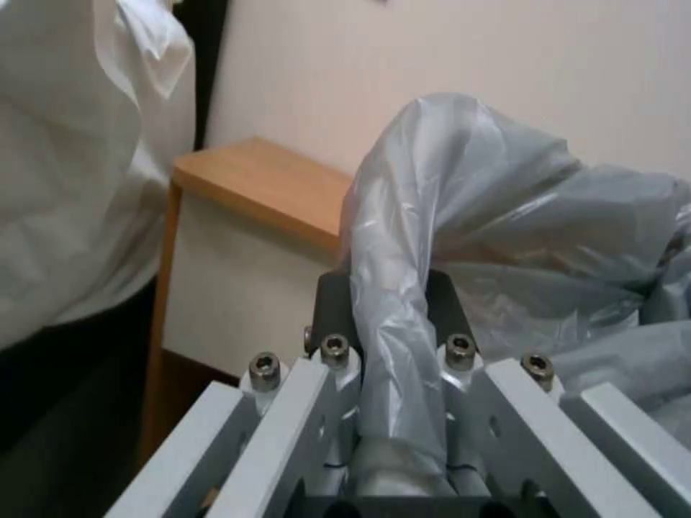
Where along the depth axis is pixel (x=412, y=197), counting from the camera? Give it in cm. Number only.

10.9

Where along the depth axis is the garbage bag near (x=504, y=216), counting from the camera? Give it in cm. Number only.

13.1

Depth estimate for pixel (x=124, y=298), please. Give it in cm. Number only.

41.7

